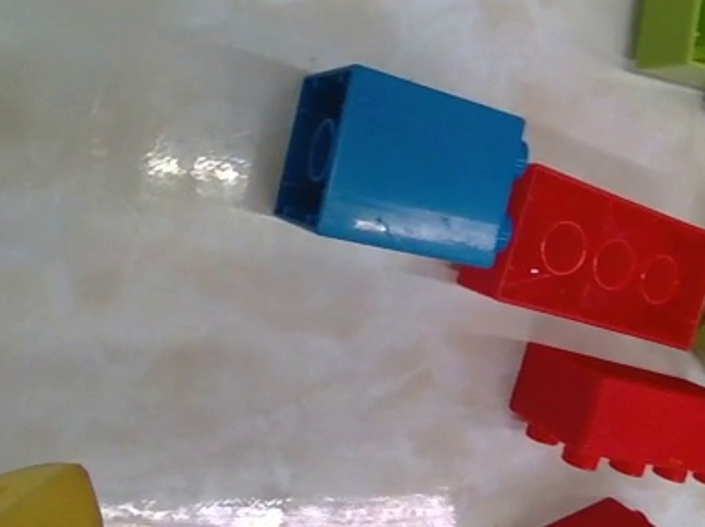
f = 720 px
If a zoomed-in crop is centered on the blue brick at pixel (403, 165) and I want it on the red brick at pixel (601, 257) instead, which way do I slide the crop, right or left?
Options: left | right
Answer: right
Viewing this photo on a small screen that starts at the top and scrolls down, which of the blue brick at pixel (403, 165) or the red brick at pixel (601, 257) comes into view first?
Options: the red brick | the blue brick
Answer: the blue brick
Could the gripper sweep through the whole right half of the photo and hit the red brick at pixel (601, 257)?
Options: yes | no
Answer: yes
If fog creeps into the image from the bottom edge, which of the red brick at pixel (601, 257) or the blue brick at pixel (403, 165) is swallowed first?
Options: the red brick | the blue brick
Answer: the red brick
